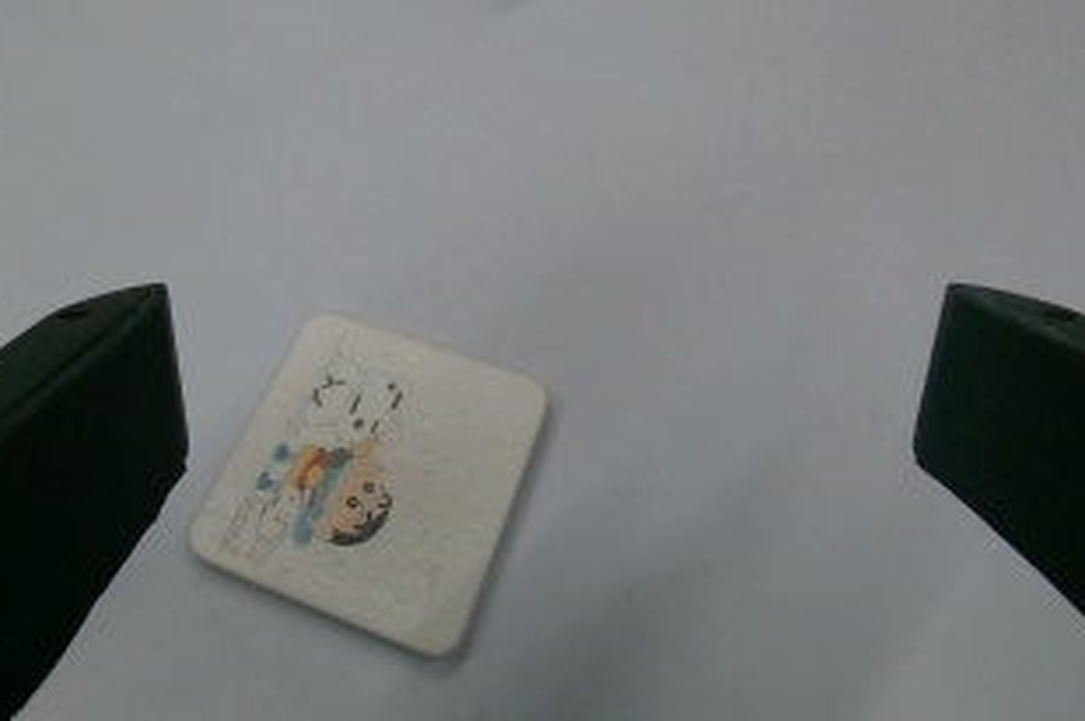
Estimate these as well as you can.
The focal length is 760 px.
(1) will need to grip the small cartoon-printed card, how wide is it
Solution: Close to 57 mm.
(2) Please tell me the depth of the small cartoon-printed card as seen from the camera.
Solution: The small cartoon-printed card sits about 150 mm away.
